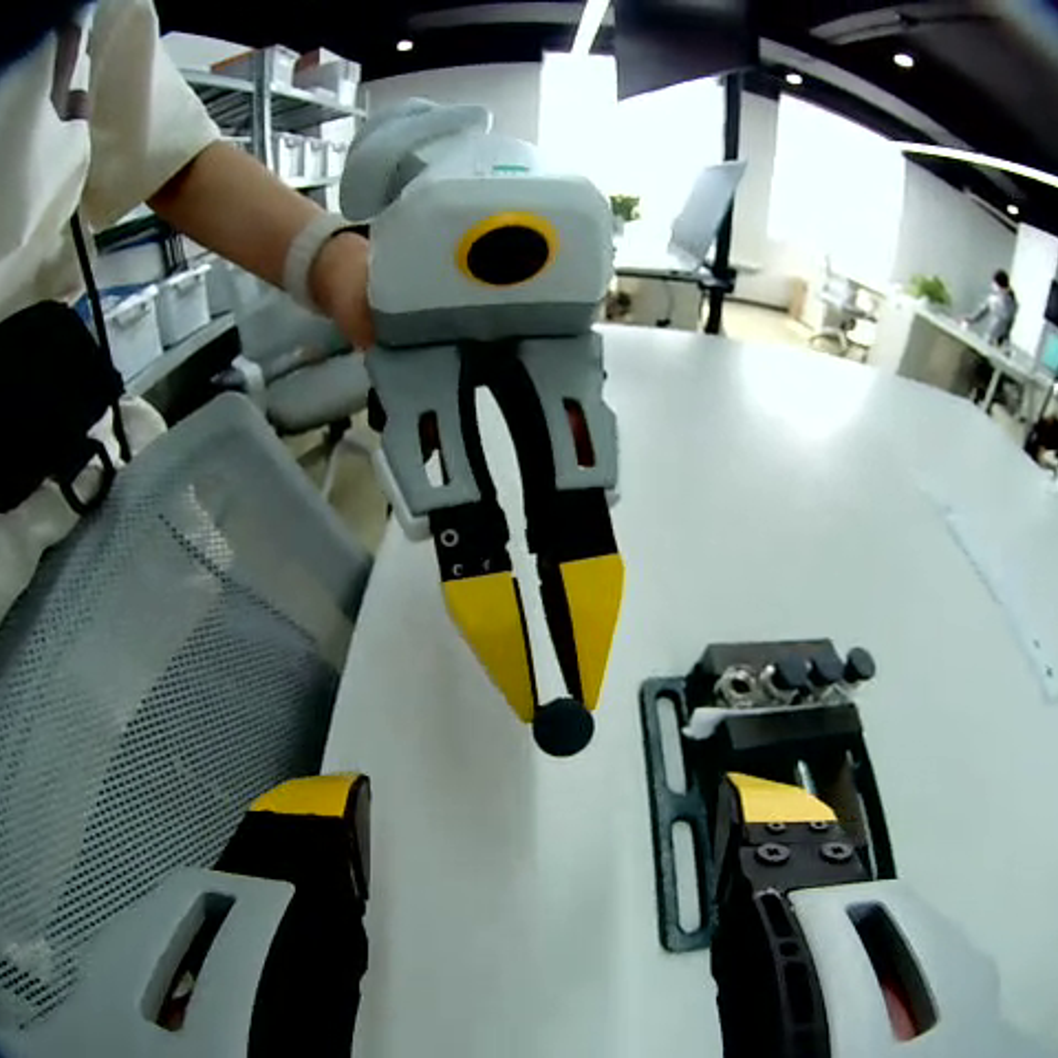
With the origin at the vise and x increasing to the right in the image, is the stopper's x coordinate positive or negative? negative
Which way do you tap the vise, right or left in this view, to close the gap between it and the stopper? left
